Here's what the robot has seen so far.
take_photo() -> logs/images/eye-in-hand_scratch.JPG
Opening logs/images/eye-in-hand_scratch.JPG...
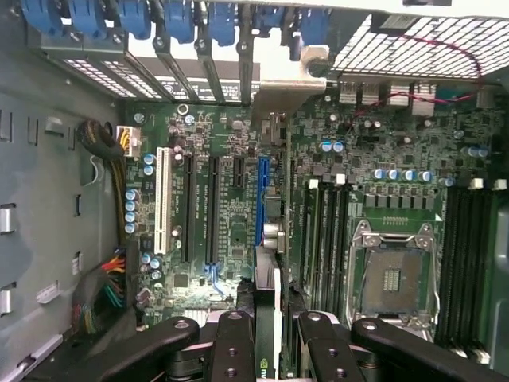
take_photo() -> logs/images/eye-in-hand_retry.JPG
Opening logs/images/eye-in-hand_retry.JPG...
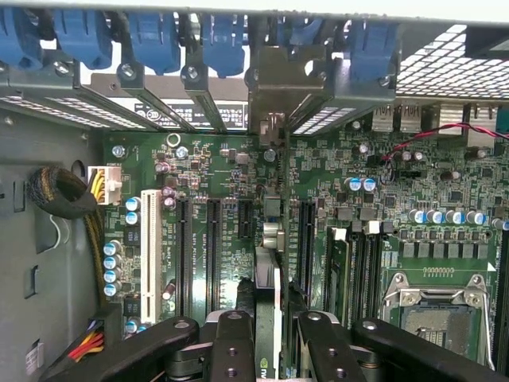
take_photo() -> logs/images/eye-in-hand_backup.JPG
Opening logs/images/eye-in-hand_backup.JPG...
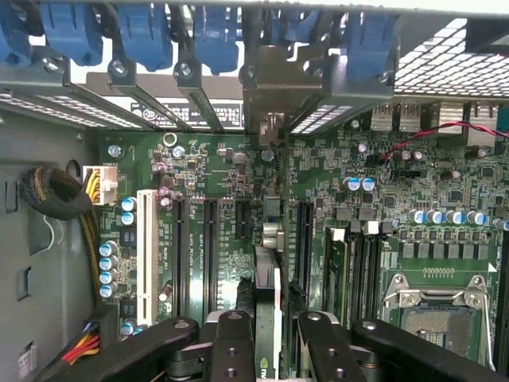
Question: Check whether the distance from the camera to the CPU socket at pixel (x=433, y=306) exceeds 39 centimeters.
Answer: no

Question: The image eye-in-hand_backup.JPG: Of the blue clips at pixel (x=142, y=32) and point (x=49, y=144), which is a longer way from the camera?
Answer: point (x=49, y=144)

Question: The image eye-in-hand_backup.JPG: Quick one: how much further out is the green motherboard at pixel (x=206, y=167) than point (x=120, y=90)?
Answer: about 10.5 centimeters

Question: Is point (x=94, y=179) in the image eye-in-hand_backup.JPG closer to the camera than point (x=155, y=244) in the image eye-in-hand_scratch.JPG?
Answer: yes

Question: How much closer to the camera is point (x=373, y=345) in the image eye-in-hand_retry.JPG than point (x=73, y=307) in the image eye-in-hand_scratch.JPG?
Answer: 10.7 centimeters

